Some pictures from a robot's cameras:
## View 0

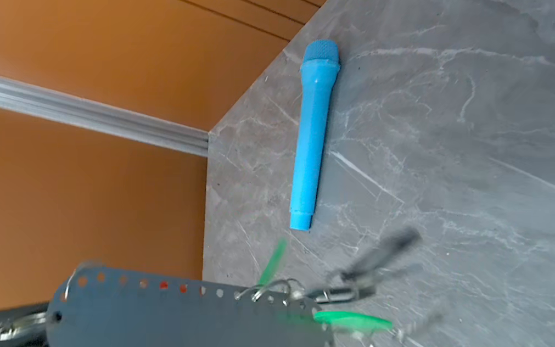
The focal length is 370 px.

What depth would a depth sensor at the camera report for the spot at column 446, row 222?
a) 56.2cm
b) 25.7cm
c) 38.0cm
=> c
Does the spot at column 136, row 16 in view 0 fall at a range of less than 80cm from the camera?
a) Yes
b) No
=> a
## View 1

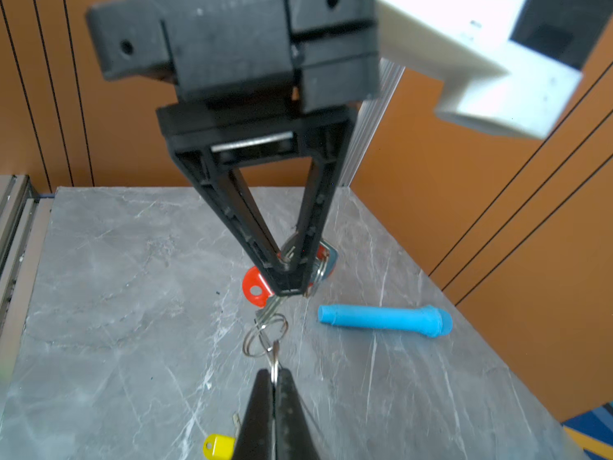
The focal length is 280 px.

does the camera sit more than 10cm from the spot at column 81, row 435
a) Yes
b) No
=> a
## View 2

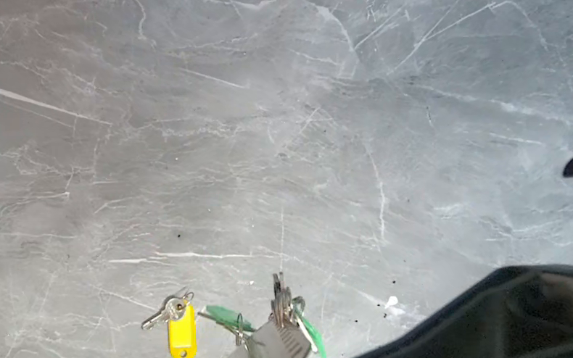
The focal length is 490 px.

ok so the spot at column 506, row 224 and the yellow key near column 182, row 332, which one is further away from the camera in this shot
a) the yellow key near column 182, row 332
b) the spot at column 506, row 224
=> b
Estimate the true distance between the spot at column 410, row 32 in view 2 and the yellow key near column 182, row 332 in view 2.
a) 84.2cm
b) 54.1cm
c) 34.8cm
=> c
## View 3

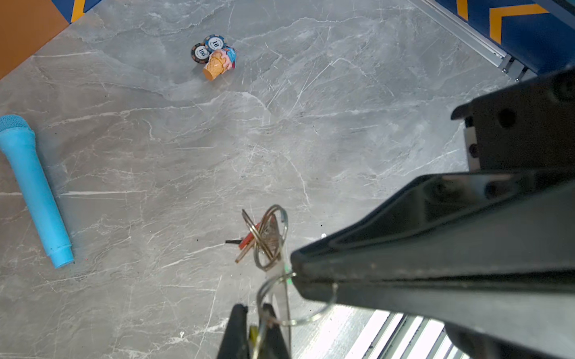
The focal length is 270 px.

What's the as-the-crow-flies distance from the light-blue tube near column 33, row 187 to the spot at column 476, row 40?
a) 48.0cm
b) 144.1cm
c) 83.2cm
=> c
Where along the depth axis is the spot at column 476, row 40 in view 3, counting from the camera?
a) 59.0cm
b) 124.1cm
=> a
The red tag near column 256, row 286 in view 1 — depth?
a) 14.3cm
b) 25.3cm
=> a
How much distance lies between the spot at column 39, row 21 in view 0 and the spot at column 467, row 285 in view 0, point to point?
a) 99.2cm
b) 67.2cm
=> b
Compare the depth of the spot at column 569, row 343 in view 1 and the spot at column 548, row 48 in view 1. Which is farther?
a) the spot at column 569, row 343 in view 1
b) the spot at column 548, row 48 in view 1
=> a
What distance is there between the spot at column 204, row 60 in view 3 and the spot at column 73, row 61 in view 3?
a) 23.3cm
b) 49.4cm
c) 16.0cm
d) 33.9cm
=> a
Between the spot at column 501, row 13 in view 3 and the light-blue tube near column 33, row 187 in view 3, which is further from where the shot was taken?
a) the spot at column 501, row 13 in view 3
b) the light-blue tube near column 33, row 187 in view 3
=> a
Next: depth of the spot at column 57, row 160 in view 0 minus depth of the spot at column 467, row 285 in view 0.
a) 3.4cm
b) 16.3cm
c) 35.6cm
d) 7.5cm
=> c
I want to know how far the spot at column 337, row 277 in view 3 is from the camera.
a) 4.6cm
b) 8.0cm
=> b
